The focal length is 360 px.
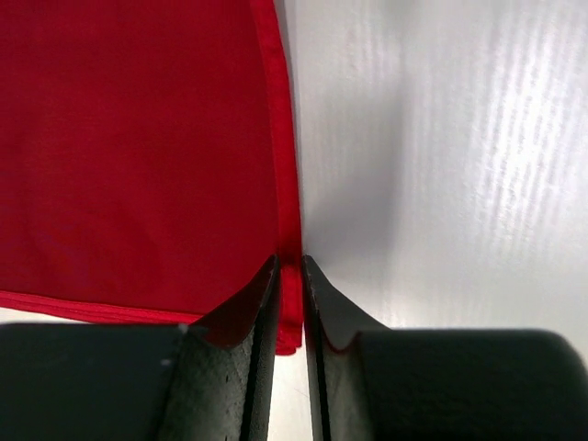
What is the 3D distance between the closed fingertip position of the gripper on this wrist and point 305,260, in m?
0.01

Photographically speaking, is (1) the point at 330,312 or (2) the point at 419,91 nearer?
(1) the point at 330,312

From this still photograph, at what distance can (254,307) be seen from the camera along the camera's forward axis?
92 millimetres

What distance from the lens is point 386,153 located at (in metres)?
0.12

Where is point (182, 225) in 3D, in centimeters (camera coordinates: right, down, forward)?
(-5.0, 0.2, 15.8)

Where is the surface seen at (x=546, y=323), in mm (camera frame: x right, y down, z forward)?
(93, 39, 132)

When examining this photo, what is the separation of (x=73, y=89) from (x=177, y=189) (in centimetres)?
5.8

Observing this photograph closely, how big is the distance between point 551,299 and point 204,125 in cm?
14.2

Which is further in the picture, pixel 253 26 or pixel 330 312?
pixel 253 26

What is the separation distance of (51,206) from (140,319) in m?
0.07

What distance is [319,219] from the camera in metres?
0.14

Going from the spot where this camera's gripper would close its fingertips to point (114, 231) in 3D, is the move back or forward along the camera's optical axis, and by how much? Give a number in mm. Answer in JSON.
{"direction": "forward", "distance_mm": 20}

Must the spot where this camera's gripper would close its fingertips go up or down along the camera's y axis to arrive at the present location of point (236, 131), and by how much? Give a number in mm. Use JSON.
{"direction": "up", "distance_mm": 51}

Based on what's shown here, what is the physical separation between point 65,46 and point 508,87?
157 millimetres

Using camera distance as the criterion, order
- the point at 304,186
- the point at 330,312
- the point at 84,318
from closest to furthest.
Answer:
1. the point at 330,312
2. the point at 304,186
3. the point at 84,318

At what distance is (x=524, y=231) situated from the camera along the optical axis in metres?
0.12

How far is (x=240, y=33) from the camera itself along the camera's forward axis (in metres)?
0.12

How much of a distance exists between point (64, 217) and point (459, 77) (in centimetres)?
18.0

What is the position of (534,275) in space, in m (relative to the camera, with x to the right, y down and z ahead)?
(0.084, 0.019, 0.125)

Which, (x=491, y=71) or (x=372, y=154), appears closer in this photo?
(x=491, y=71)

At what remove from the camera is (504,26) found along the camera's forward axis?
9.7 cm

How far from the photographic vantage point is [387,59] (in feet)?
0.36

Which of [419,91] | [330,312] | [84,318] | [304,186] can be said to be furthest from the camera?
[84,318]

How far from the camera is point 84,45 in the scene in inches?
5.33

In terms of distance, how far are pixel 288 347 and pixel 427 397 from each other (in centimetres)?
14.6

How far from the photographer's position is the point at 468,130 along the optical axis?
0.365 ft

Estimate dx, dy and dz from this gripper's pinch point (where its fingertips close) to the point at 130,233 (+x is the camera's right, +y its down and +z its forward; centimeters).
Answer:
(-7.5, -1.2, 1.8)
